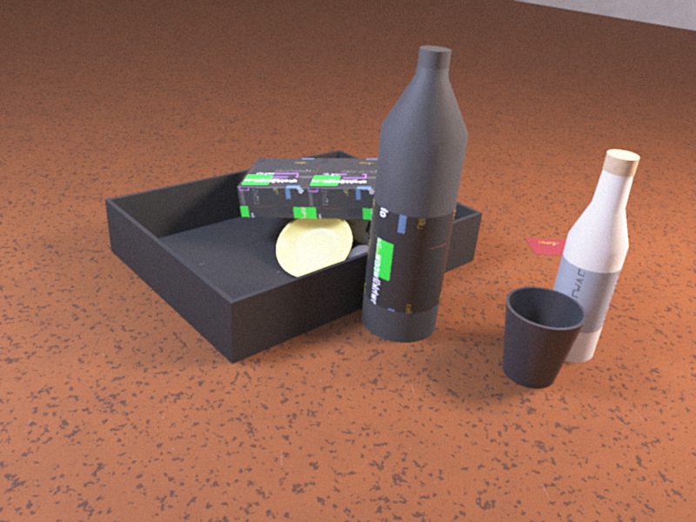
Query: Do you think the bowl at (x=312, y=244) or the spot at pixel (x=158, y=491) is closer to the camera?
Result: the spot at pixel (x=158, y=491)
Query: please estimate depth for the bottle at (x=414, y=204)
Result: 62 cm
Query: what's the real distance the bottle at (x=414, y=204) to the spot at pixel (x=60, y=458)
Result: 39 cm
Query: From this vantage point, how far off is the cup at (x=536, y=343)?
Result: 61 cm
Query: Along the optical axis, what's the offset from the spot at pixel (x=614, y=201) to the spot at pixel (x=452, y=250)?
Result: 23 cm
